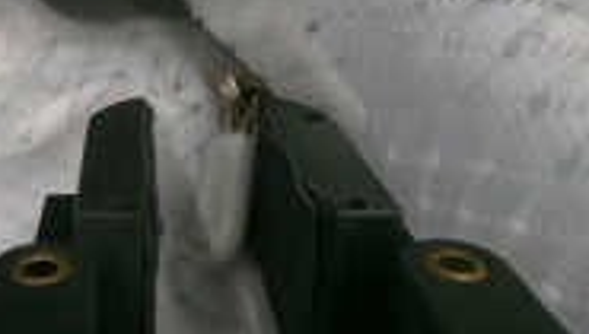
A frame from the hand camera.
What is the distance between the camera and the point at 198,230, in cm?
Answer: around 9 centimeters
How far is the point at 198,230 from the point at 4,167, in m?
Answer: around 0.04 meters
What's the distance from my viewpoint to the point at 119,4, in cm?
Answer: around 10 centimeters
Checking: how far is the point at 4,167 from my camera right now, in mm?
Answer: around 102 millimeters
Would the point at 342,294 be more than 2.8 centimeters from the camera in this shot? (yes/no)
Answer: yes
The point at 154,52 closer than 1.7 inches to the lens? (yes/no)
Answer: no
